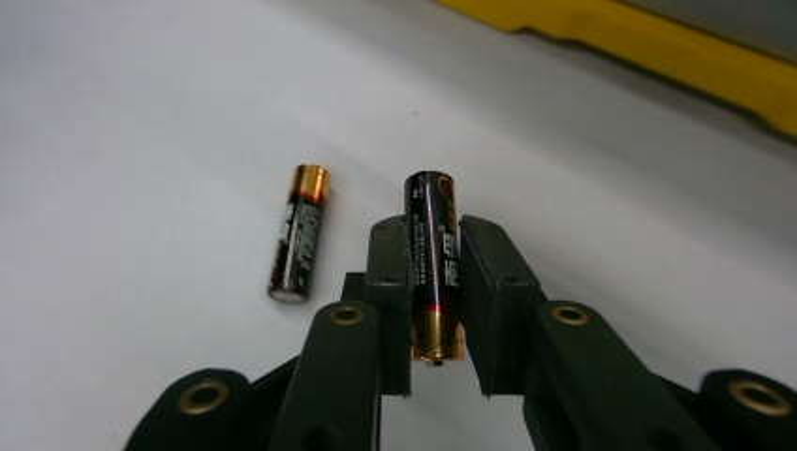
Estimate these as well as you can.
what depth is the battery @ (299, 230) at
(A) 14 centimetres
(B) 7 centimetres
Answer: A
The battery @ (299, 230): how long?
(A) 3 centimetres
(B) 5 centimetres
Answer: B
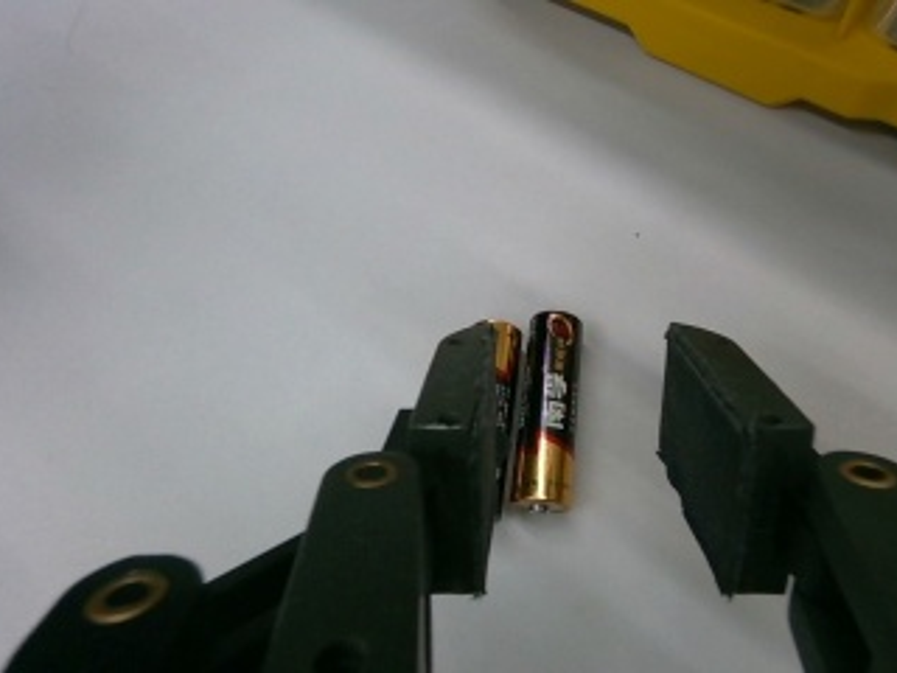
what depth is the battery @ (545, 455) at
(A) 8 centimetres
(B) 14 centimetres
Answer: B
